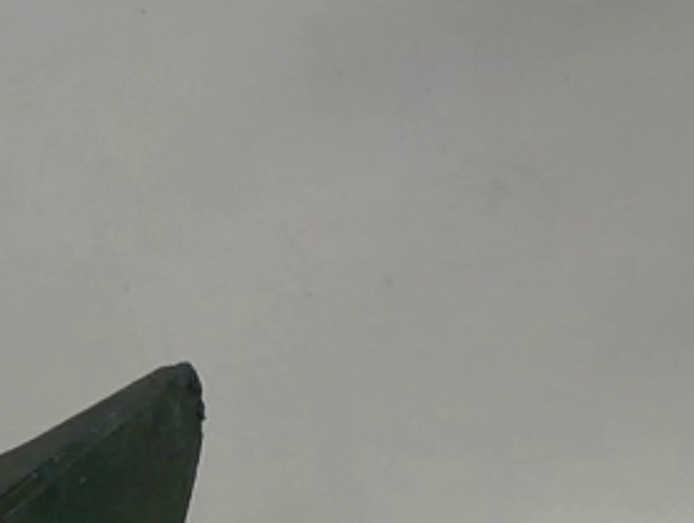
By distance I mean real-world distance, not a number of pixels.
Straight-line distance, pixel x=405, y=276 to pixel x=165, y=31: 7.8 inches.
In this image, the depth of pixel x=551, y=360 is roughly 17.4 inches.
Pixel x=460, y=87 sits 20.8 inches from the camera.
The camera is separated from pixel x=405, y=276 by 18.3 inches.
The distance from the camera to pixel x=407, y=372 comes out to 17.3 inches.
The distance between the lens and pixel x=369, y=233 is 18.8 inches.
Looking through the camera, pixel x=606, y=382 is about 17.1 inches away.
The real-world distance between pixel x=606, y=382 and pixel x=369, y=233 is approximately 5.2 inches.
